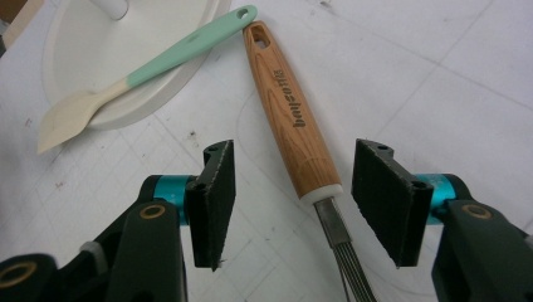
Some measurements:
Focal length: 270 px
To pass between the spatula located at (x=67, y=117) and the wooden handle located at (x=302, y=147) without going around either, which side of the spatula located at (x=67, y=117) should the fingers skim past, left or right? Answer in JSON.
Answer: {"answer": "right"}
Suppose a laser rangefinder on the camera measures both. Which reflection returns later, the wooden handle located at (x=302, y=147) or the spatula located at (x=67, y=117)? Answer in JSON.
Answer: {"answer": "the spatula"}
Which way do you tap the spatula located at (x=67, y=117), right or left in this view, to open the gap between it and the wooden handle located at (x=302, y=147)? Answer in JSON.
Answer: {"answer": "left"}
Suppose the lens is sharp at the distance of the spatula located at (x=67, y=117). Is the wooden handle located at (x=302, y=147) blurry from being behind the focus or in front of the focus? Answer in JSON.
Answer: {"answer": "in front of the focus"}
